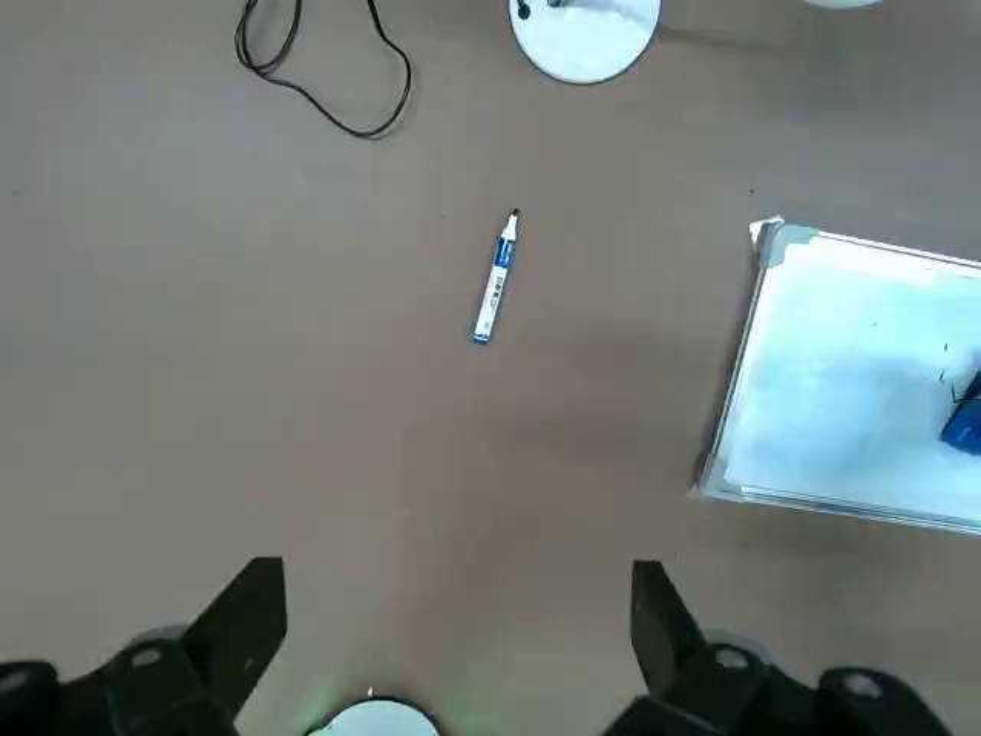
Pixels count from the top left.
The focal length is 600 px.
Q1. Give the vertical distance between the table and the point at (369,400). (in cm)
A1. 0.0 centimeters

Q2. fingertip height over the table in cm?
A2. 46.5 centimeters

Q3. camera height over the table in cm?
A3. 60.8 centimeters

